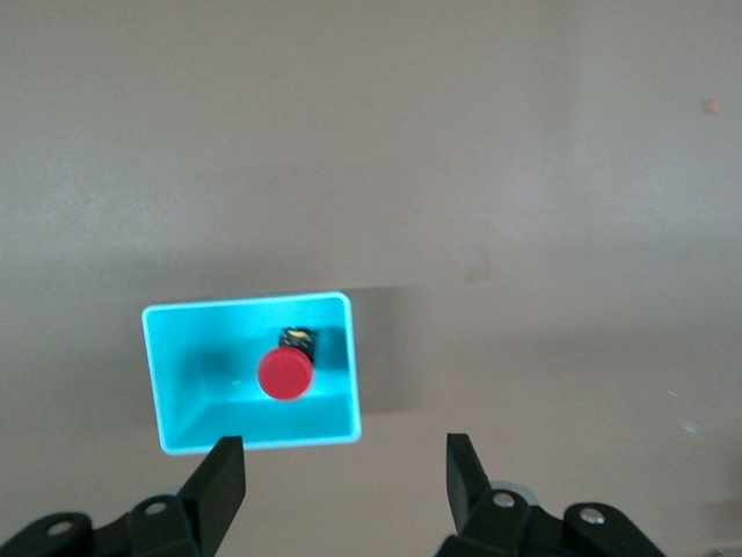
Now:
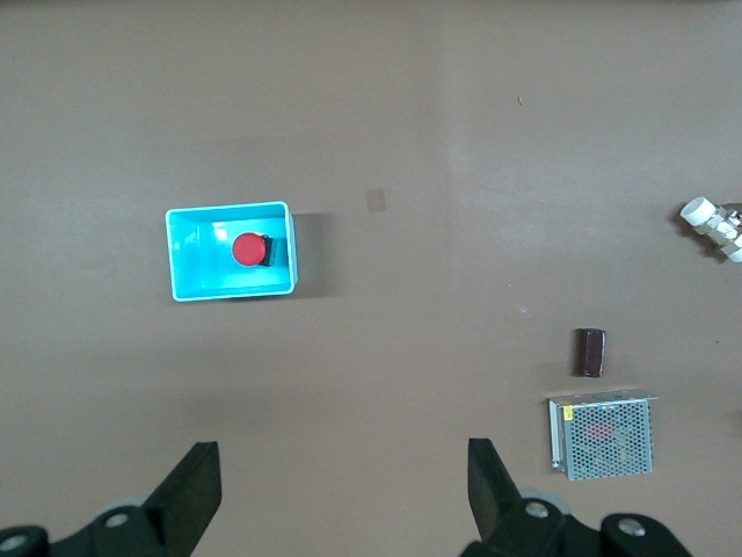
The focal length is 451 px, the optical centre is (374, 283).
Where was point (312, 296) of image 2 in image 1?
[377, 411]
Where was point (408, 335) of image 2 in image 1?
[519, 466]
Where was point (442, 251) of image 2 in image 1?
[574, 343]
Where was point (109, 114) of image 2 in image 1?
[43, 128]
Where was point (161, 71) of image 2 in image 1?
[126, 56]
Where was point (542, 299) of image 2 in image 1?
[719, 412]
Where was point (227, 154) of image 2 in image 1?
[240, 195]
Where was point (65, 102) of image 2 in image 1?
out of view
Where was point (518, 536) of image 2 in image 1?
on the gripper
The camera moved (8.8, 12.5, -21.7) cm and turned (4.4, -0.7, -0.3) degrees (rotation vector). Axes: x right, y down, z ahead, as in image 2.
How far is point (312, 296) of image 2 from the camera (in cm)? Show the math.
Same point in image 1: (377, 411)
Lens distortion: small
With the camera's turn undone = (377, 411) rotated by (-4.4, 0.7, 0.3) degrees = (382, 449)
Parallax in y = 449 - 296 = 153 px
Pixels from centre = 449 - 283 = 166 px
Depth = (focal length * move down - pixels from centre * move ahead) / parallax = (451 * 12.5 - 166 * (-21.7)) / 153 = (5637.5 - (-3602.2)) / 153 = 9239.7 / 153 = 60.4 cm
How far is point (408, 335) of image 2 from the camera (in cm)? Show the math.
Same point in image 1: (519, 466)
Lens distortion: small
With the camera's turn undone = (519, 466) rotated by (-4.4, 0.7, 0.3) degrees = (529, 509)
Parallax in y = 509 - 335 = 174 px
Pixels from centre = 509 - 283 = 226 px
Depth = (focal length * move down - pixels from centre * move ahead) / parallax = (451 * 12.5 - 226 * (-21.7)) / 174 = (5637.5 - (-4904.2)) / 174 = 10541.7 / 174 = 60.6 cm
